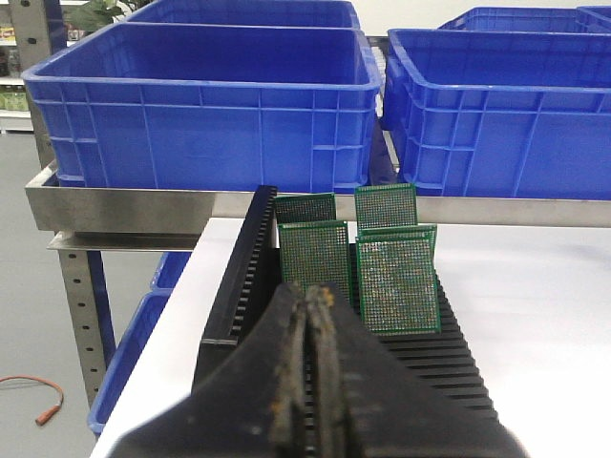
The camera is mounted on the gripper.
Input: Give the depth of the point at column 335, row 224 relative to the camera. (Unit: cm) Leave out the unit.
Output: 39.7
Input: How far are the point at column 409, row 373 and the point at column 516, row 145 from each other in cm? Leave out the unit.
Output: 57.2
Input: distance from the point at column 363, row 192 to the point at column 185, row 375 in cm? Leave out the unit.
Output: 23.2
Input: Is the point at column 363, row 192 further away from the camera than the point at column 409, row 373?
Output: Yes
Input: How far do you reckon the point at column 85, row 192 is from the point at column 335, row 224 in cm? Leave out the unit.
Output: 38.0
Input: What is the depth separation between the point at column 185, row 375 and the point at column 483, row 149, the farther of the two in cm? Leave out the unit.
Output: 22.7
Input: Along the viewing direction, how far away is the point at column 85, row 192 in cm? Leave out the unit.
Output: 61.2
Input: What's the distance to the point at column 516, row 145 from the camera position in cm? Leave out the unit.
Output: 58.4
